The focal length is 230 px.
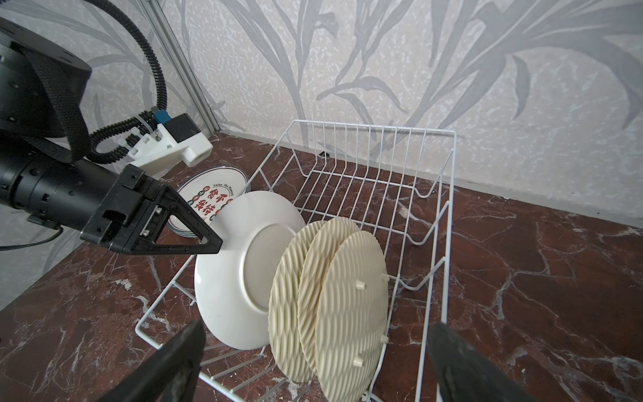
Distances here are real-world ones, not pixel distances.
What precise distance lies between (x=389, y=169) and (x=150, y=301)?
1.841 feet

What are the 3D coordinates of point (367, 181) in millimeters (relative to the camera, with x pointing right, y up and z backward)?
(123, 46, -526)

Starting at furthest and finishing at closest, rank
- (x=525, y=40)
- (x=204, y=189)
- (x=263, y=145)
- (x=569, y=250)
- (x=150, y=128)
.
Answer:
(x=263, y=145)
(x=204, y=189)
(x=569, y=250)
(x=525, y=40)
(x=150, y=128)

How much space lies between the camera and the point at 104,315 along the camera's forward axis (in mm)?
426

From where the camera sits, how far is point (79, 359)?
1.252 feet

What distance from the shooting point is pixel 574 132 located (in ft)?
1.189

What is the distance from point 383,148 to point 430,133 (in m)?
0.110

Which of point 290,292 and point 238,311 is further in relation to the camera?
point 238,311

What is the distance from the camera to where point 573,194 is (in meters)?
0.419

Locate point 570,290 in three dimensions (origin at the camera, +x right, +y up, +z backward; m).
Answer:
(0.370, -0.119, -0.325)

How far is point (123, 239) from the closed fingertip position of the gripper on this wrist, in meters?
0.190

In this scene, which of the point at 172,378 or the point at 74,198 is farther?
the point at 74,198

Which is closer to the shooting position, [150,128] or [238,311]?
[150,128]

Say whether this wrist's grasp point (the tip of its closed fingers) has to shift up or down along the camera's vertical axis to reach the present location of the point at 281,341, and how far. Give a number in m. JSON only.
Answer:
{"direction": "down", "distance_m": 0.080}

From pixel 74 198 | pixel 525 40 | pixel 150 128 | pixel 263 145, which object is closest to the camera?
pixel 74 198

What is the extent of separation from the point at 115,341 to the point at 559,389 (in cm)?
64.7

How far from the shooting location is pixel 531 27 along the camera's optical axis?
312mm

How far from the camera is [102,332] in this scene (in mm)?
406

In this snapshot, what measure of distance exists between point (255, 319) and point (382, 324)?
0.536 ft

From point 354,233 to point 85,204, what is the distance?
0.255 m

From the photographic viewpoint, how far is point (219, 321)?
25.9 centimetres

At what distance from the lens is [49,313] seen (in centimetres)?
44.7

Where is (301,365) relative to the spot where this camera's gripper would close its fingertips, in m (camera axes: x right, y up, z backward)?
(-0.014, -0.116, -0.153)

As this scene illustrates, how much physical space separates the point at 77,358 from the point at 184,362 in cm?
50.6

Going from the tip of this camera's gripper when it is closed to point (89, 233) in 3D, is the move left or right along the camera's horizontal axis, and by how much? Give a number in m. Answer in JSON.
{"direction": "left", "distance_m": 0.172}

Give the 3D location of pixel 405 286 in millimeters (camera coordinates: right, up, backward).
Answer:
(145, -125, -360)

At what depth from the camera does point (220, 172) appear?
601 millimetres
